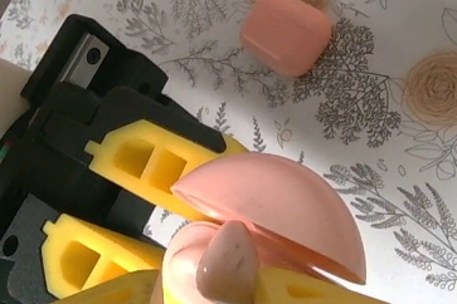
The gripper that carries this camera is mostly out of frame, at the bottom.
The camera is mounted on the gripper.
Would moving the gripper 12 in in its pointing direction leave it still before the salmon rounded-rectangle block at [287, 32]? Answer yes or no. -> No
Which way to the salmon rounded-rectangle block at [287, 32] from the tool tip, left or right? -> right
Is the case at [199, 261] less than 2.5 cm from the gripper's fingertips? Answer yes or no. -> Yes
